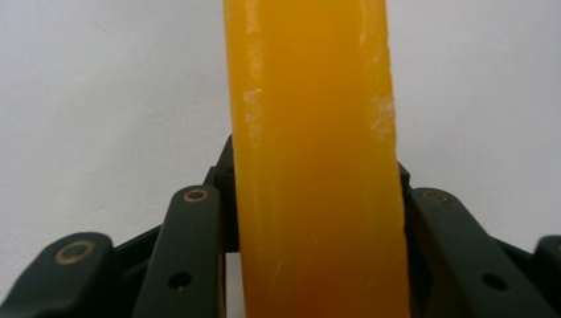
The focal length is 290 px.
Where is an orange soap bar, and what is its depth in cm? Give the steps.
Pixel: (322, 237)
Opposite edges: (234, 163), (394, 153)
Span in pixels = sqrt((394 - 234)**2 + (163 - 153)**2) = 160 px
Physical span ~ 3.9 cm
Depth = focal length * physical span / span in pixels = 290 * 3.9 / 160 = 7.1 cm
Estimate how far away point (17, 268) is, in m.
0.119
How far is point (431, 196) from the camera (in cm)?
7.7
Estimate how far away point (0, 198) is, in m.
0.120
